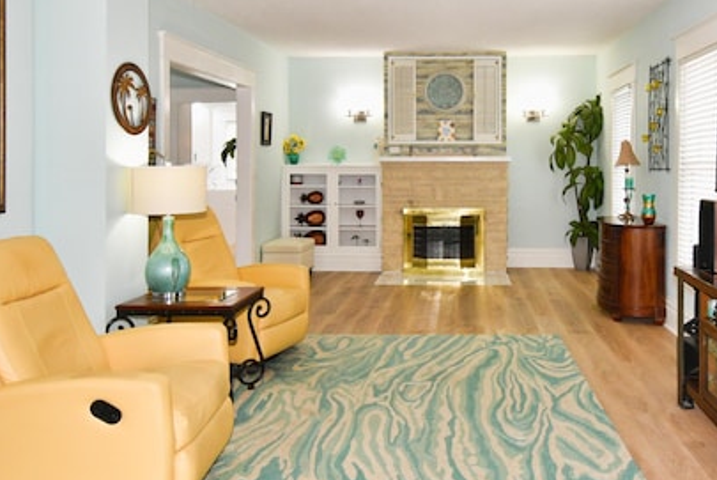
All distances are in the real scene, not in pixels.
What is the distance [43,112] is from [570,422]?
2.94m

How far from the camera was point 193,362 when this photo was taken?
3.44 m

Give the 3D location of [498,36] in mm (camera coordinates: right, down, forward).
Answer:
(1348, -1961, 7954)

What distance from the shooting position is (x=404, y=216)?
9.17 m

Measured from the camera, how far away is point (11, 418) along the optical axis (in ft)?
8.88

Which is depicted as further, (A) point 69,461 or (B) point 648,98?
(B) point 648,98

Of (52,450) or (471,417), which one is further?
(471,417)

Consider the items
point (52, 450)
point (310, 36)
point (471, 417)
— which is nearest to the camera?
point (52, 450)

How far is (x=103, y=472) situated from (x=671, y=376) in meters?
3.26

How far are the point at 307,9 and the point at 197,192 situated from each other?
3.02 meters

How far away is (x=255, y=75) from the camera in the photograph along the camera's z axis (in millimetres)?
8230

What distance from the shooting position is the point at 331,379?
187 inches

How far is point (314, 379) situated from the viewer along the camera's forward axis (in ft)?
15.6

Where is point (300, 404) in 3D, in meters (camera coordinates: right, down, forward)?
(-0.29, 0.84, 4.28)

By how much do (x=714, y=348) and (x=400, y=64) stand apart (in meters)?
6.33

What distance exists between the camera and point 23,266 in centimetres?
317

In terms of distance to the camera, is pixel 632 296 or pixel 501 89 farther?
pixel 501 89

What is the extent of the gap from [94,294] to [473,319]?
3.19 metres

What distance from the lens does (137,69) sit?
4.52 m

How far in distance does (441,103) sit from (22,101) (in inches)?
235

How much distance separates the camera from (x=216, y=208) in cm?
1118

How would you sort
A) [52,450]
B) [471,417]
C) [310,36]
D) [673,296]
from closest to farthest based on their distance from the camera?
[52,450], [471,417], [673,296], [310,36]

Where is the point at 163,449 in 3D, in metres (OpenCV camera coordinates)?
(-0.61, 0.66, 2.68)
